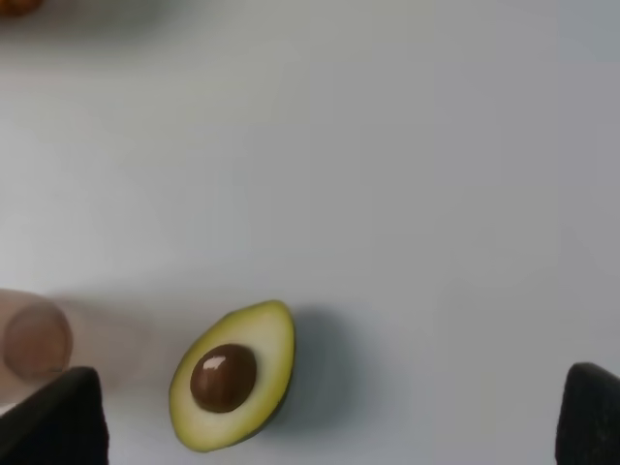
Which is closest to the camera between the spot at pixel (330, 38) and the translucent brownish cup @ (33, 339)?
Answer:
The translucent brownish cup @ (33, 339), by the look of it.
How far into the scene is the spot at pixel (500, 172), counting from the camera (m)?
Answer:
Somewhere near 0.359 meters.
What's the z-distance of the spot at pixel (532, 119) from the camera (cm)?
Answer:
I'd estimate 36.3 centimeters.
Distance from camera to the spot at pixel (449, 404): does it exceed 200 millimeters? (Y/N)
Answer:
Y.
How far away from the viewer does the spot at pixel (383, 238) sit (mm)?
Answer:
Estimated at 355 millimeters.
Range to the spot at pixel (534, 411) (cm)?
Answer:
The camera is 33.8 centimeters from the spot at pixel (534, 411).
